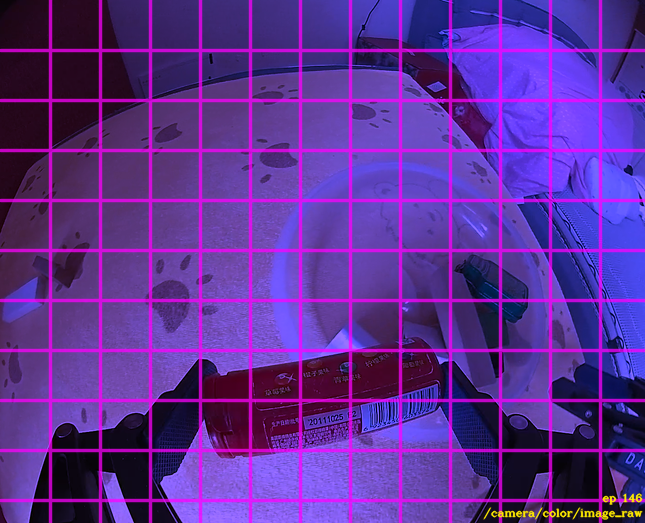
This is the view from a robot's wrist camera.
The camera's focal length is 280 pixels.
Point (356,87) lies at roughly 15 in from the camera.
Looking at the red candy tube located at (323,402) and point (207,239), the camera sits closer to the red candy tube located at (323,402).
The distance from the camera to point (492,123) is 37 in.
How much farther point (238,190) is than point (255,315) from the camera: 2 in.
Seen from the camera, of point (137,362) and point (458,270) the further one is point (458,270).
